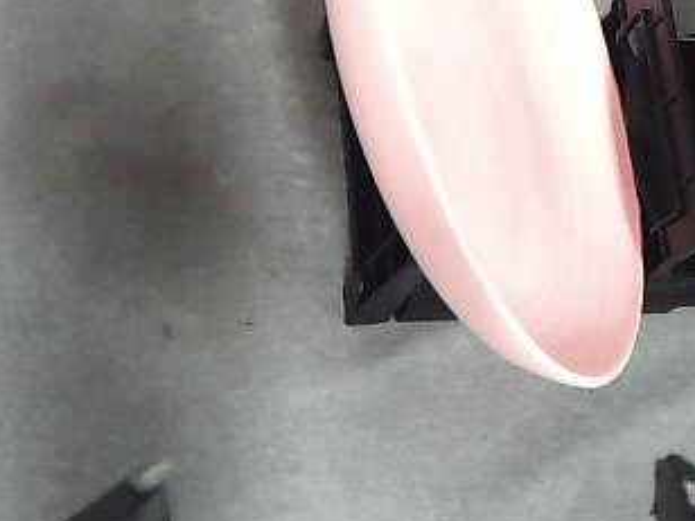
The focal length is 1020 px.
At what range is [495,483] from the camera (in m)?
0.37

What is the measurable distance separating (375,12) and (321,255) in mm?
158

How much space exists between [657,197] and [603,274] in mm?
50

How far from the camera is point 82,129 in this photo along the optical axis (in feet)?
1.22

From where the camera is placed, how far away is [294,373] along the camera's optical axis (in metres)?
0.36

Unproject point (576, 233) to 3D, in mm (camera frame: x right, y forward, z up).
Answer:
(77, 342, 9)

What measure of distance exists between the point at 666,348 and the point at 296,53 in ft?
0.62

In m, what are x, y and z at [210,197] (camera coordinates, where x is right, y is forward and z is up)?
(-0.050, 0.377, 0.023)

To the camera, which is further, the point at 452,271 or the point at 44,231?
the point at 44,231

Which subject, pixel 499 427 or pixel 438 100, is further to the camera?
pixel 499 427

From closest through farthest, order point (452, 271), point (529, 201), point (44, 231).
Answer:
point (452, 271)
point (529, 201)
point (44, 231)

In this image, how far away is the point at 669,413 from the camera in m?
0.39

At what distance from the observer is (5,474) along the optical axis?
33.3cm

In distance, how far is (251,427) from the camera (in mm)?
355

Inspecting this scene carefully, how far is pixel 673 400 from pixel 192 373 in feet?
0.61

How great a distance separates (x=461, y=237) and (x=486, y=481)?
15.6 centimetres

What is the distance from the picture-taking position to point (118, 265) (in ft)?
1.19

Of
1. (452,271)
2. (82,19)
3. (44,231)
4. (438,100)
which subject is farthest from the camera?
(82,19)

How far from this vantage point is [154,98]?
15.09 inches

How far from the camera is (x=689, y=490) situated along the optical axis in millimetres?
108

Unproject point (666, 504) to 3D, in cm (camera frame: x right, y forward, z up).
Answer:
(3.6, 11.5, -2.8)

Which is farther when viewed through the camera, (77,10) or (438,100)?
(77,10)

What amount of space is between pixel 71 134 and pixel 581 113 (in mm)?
182
